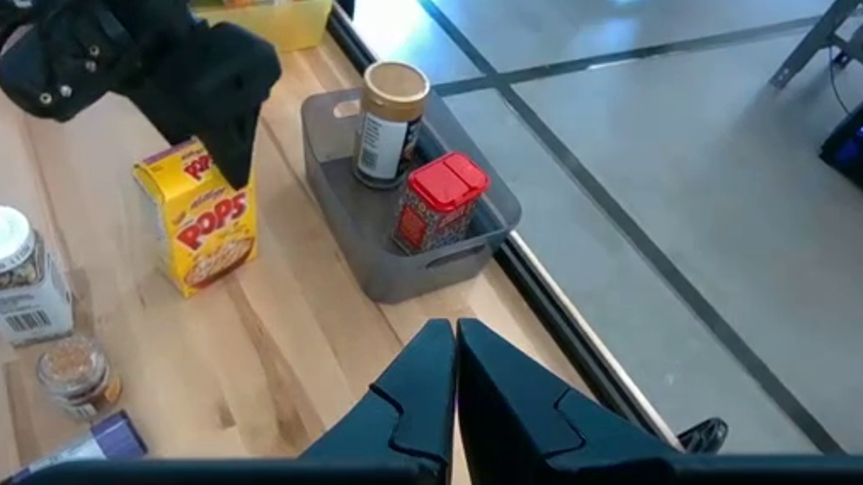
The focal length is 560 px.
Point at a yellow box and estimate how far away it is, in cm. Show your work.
Pixel: (201, 213)
Opposite edges: (153, 229), (255, 199)
Size in the image = sqrt((255 - 153)**2 + (229 - 199)**2) = 106 px
True size ~ 7.4 cm
Depth = focal length * true size / size in the image = 560 * 7.4 / 106 = 39.1 cm
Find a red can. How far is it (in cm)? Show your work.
Pixel: (446, 186)
Opposite edges: (406, 189), (469, 219)
Size in the image = sqrt((469 - 406)**2 + (219 - 189)**2) = 70 px
True size ~ 6.0 cm
Depth = focal length * true size / size in the image = 560 * 6.0 / 70 = 48.0 cm
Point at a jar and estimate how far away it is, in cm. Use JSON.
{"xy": [77, 376], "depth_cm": 34.4}
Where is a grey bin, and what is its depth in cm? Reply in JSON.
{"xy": [399, 274], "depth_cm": 44.5}
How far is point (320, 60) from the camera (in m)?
0.670
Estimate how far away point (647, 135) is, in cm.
222.0
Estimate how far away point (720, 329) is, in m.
1.690
